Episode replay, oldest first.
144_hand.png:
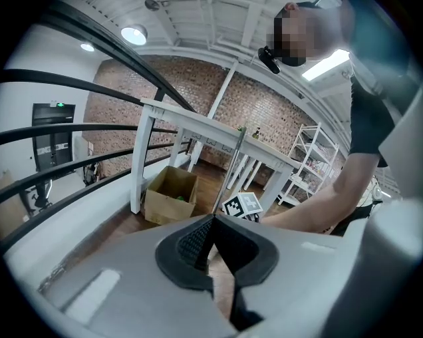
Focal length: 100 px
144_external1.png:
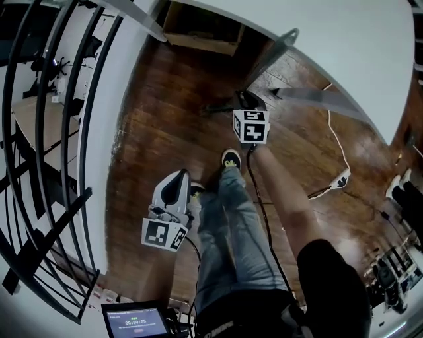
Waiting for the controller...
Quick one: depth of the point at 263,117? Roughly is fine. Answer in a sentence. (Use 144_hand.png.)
The range from the camera to the point at 263,117 is 194 centimetres.
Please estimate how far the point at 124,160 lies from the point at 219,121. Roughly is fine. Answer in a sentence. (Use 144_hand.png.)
The estimated distance from the point at 219,121 to the point at 124,160 is 297 centimetres.
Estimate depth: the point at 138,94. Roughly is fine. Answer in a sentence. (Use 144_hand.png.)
The depth of the point at 138,94 is 195 centimetres.
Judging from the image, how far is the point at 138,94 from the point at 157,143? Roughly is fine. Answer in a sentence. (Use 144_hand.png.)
Measured in 3D, the distance from the point at 138,94 to the point at 157,143 is 149 centimetres.
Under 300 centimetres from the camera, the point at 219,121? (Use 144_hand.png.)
Yes
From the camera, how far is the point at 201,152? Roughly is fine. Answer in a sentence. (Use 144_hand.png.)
From the lens, the point at 201,152 is about 228 centimetres away.
